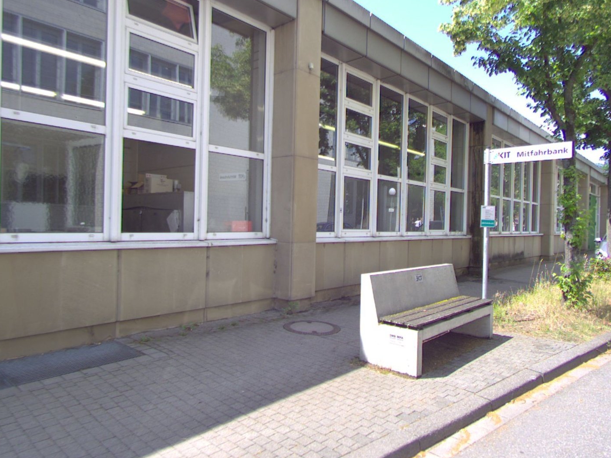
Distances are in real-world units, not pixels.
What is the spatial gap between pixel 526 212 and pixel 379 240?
35.9 feet

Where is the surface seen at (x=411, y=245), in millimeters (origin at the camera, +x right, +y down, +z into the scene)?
(2368, 359, 9688)

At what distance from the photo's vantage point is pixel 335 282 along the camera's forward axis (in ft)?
25.1

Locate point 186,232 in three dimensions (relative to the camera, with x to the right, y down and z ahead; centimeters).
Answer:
(-155, 4, 564)

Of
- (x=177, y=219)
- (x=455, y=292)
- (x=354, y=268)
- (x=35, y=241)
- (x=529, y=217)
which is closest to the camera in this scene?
(x=35, y=241)

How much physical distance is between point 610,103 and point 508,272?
5001 mm

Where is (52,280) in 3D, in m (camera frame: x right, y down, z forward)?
(-2.52, 0.49, 4.30)

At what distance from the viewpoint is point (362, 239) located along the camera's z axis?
8.21 metres

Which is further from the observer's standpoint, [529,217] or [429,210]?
[529,217]

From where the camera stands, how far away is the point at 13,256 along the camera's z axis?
4052mm

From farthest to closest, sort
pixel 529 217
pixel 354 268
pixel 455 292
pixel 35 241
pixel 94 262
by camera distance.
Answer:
pixel 529 217 → pixel 455 292 → pixel 354 268 → pixel 94 262 → pixel 35 241

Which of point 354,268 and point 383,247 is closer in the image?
point 354,268

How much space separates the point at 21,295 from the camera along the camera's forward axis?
13.5 ft

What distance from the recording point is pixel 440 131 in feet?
35.9

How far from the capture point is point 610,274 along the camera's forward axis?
9.88m

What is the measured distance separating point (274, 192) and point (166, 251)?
2.01 metres

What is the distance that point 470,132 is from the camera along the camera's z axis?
12293 mm

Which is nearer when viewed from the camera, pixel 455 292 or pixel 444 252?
pixel 455 292

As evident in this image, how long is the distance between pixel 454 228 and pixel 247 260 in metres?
8.12

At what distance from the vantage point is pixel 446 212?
11.4 metres

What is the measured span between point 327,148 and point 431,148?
226 inches

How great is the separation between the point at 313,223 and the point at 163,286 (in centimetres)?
245

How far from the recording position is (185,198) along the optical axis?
253 inches
